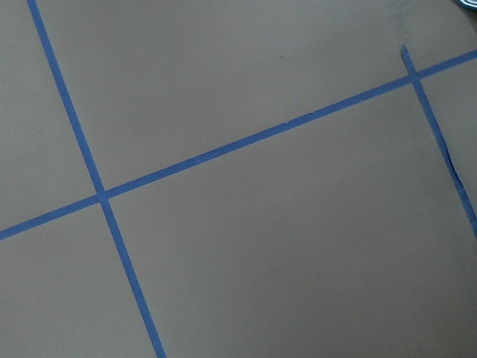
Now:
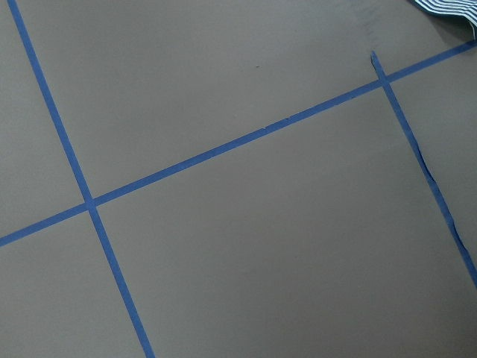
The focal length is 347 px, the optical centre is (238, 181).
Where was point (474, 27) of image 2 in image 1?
out of view
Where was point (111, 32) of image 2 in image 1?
[128, 15]
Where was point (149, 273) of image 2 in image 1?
[162, 270]
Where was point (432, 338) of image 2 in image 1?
[452, 347]
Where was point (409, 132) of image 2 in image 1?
[438, 132]
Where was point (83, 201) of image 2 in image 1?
[94, 193]
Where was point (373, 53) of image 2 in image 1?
[403, 47]
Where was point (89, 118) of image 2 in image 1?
[103, 106]
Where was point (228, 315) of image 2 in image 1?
[242, 316]
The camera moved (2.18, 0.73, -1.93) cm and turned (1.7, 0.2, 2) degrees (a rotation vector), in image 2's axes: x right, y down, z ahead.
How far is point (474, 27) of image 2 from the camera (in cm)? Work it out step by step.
Match in image 1: out of view, so can't triangulate
Estimated depth ≈ 45.1 cm
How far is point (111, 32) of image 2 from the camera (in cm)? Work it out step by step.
Match in image 1: (128, 15)
Lens distortion: small
With the camera's turn undone = (128, 15) rotated by (-1.7, -0.2, -2) degrees = (123, 31)
Disparity in x = 123 − 111 = 12 px
Pixels from centre = 123 − 238 = -115 px
Depth = (focal length × move right − pixels from centre × move ahead) ÷ disparity = (347 × 2.18 − (-115) × (-1.93)) ÷ 12 = (756.46 − 221.95) ÷ 12 = 534.51 ÷ 12 = 44.5 cm
